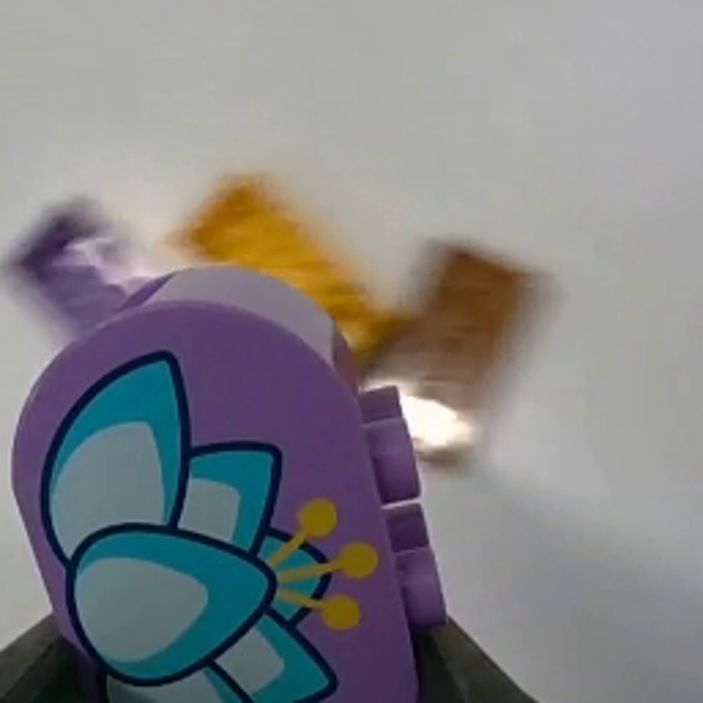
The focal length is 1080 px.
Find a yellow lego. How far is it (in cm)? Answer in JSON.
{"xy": [244, 222], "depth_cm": 32.0}
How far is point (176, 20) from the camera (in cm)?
34.3
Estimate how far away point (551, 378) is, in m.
0.316
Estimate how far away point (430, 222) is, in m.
0.325
